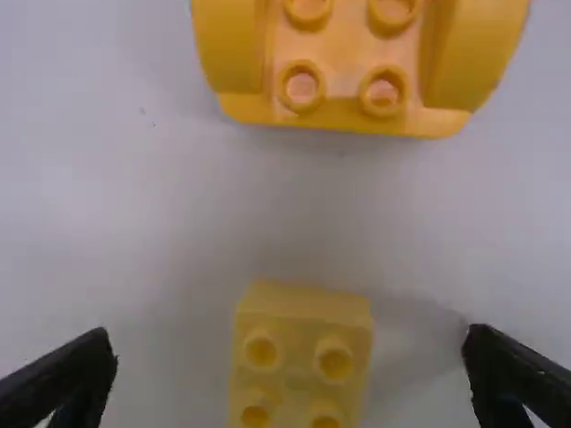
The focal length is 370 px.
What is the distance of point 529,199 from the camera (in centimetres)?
9.1

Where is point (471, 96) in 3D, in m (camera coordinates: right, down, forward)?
(0.034, -0.022, 0.066)

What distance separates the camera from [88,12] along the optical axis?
9.5 cm

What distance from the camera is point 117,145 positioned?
10.0 centimetres

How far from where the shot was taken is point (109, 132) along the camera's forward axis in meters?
0.100

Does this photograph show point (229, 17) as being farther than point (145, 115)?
No

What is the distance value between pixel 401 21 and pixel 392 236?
52 millimetres

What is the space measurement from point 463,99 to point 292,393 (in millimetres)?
72

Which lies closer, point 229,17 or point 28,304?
point 229,17

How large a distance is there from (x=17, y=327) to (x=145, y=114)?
80 millimetres

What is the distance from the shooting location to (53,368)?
2.82 inches

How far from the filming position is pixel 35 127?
0.335ft

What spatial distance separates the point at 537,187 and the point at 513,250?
0.017 m

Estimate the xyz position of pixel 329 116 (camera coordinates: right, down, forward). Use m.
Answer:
(0.009, -0.019, 0.073)

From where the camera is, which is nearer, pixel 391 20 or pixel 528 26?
pixel 391 20

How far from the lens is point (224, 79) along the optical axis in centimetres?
7.1

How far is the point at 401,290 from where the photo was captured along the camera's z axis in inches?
3.88

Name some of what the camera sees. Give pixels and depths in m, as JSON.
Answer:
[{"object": "small pale yellow block", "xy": [299, 361], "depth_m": 0.081}]
